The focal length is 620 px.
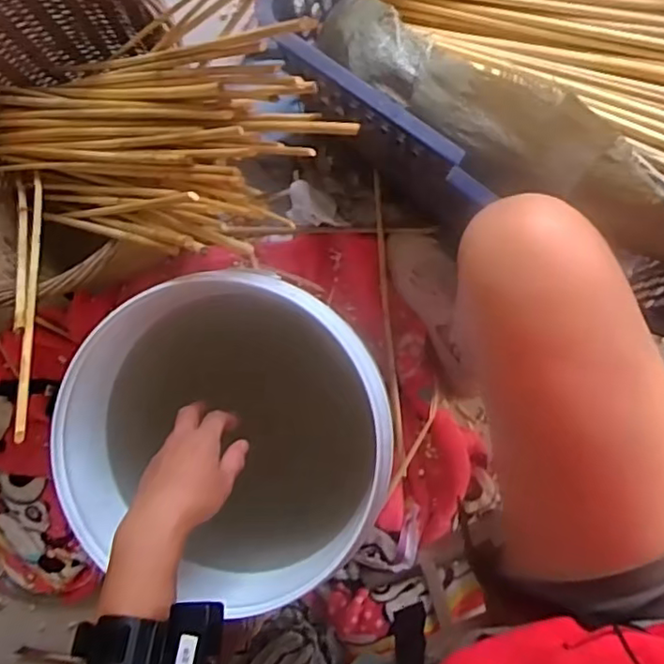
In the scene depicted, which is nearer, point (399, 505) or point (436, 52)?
point (436, 52)

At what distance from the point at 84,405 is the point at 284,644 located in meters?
0.44

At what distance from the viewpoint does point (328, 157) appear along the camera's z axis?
83.2 cm

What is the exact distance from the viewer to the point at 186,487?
1.588 ft

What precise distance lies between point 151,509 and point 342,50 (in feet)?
1.61

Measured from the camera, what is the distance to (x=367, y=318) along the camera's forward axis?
819 millimetres

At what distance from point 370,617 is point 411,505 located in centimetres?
15.3

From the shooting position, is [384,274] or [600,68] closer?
[600,68]

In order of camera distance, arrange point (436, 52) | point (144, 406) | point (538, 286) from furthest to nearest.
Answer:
point (144, 406) → point (436, 52) → point (538, 286)

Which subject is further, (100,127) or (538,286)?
(100,127)

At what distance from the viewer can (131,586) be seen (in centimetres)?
43.6

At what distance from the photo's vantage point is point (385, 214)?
809 mm

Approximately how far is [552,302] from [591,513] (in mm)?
147

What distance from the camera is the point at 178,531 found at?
46.5 centimetres

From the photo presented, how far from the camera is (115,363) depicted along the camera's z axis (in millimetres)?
604

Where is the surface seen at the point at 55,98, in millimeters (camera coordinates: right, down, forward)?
(-328, -278, 738)

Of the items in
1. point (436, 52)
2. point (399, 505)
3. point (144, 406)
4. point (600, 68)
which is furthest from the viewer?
point (399, 505)

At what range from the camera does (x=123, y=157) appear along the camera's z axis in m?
0.61

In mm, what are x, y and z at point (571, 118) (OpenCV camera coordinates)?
(194, -172, 502)

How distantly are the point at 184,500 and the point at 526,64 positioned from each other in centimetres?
47.1

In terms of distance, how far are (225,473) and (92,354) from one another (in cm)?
16.2

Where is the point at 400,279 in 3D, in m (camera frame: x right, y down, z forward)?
(0.090, -0.069, 0.808)

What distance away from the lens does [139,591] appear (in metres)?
0.44
